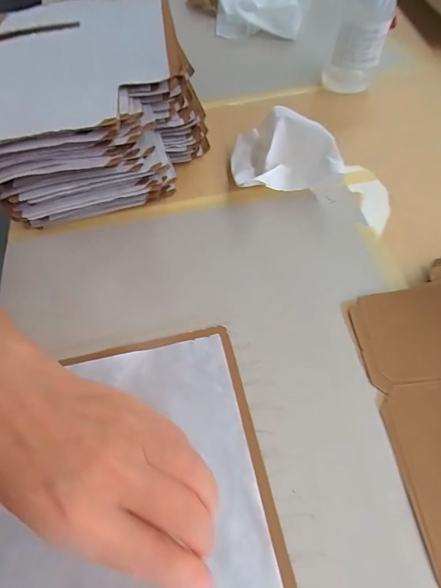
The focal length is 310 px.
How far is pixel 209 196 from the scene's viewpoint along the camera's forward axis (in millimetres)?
336

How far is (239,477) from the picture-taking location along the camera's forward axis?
0.709 ft

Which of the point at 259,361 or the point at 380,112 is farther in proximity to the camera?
the point at 380,112

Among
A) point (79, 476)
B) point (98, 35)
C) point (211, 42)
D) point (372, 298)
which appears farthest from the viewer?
point (211, 42)

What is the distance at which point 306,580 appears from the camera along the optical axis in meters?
0.191

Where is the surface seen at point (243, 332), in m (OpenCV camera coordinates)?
(0.020, 0.034, 0.267)

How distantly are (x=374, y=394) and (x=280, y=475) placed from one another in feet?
0.313

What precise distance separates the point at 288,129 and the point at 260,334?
20.8 centimetres

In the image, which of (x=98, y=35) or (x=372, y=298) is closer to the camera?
(x=372, y=298)

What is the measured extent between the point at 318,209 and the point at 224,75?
0.448 m

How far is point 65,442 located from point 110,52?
16.67 inches

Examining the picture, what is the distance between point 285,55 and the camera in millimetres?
503

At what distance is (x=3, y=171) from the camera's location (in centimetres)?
26.3

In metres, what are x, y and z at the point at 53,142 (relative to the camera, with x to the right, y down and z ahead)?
(-0.135, -0.122, 0.250)

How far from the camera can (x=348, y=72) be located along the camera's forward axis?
378 mm

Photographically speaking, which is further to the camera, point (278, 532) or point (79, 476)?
point (278, 532)

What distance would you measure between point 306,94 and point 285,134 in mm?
154

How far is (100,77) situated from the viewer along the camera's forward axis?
0.422 meters

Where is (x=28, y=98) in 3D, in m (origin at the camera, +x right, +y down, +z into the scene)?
(-0.334, -0.340, 0.540)

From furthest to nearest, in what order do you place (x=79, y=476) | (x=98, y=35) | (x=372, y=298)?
(x=98, y=35) → (x=372, y=298) → (x=79, y=476)

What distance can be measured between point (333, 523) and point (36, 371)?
0.701 feet

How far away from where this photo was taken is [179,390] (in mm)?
244

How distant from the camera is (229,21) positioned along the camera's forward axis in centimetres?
47.4
